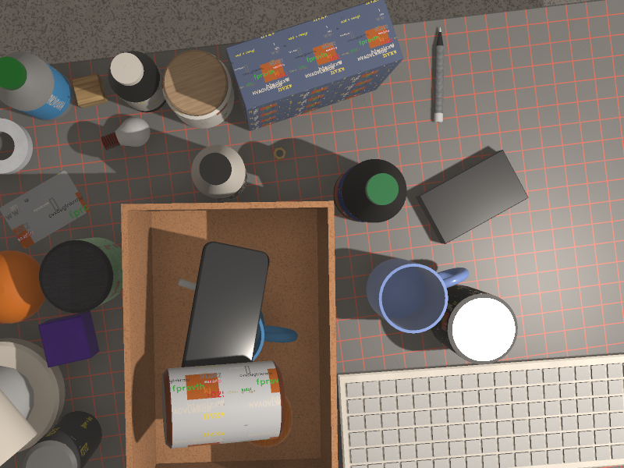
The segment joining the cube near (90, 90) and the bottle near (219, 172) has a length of 23 cm.
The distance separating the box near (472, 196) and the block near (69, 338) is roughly 47 cm.
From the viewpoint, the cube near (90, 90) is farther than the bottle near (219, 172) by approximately 13 cm.
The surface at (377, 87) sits 95 cm from the camera.
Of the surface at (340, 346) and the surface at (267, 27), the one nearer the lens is the surface at (340, 346).
